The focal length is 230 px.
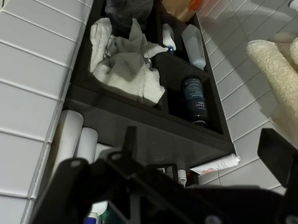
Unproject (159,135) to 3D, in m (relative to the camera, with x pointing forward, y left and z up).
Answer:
(0.491, -0.022, -0.052)

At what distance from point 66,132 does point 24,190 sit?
0.450 feet

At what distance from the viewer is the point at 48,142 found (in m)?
0.318

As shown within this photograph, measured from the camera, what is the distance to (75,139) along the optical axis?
0.400 meters

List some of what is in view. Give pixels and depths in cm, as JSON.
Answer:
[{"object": "dark blue bottle", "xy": [194, 98], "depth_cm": 72.3}, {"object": "white tube", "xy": [216, 164], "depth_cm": 57.8}]

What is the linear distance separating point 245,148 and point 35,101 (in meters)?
0.507

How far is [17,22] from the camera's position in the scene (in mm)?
404

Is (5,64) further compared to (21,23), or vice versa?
(21,23)

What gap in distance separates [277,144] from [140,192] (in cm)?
9.4

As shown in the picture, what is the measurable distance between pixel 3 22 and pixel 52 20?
8.8 cm

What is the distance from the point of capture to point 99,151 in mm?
509

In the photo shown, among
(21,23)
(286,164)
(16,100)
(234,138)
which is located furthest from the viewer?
(234,138)

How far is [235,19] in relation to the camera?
32.14 inches

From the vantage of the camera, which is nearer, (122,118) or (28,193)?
(28,193)

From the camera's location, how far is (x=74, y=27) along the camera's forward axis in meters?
0.478

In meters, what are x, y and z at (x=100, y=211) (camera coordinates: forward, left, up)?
(0.452, 0.095, -0.196)

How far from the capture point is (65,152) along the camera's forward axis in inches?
14.50

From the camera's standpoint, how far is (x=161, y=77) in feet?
2.094
